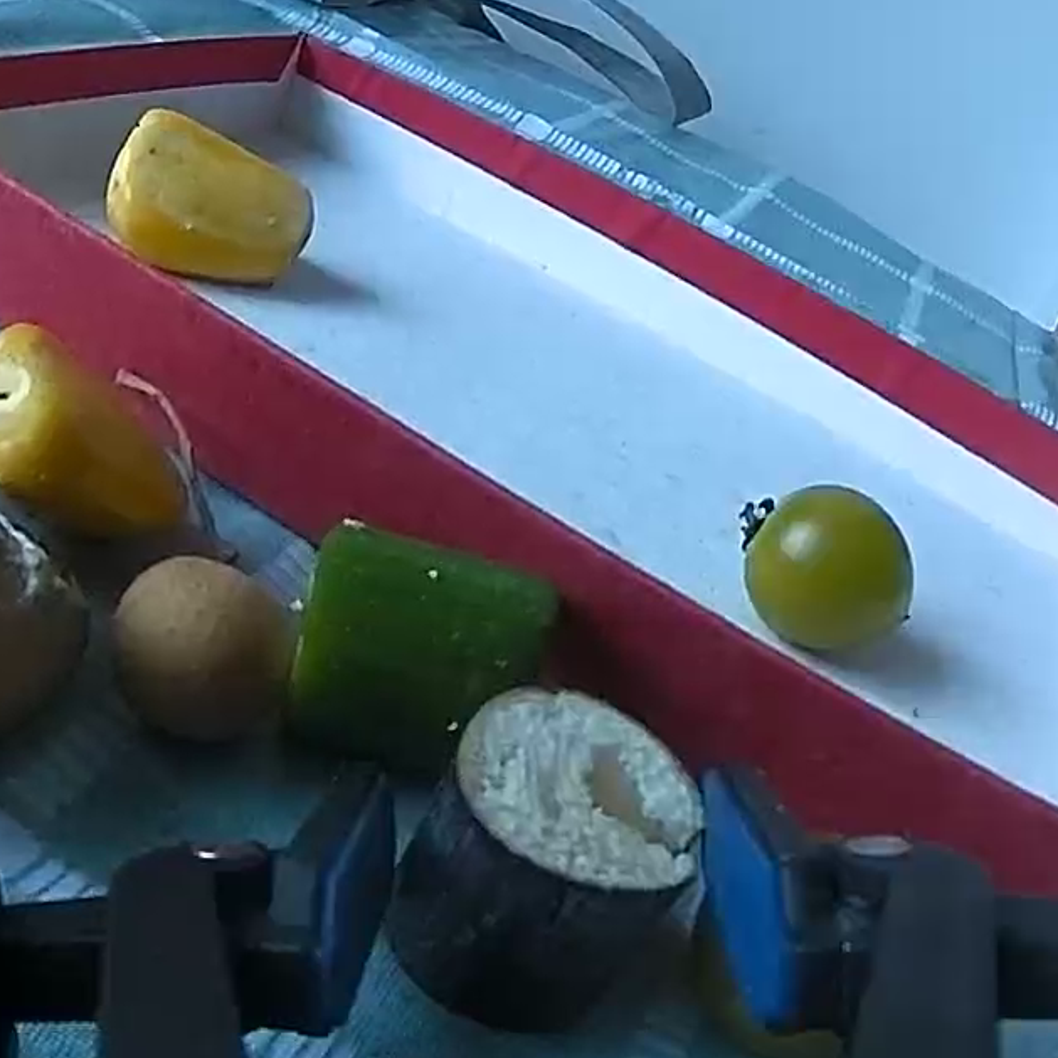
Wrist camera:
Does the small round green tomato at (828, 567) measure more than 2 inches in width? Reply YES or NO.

NO

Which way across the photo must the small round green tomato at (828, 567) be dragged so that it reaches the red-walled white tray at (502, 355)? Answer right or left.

left

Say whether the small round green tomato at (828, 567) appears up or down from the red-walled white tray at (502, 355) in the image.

down

